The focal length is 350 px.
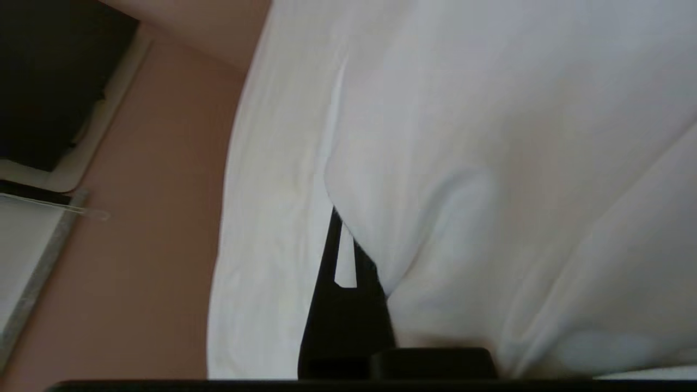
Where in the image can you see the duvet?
[463,136]

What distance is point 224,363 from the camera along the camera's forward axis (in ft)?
2.327
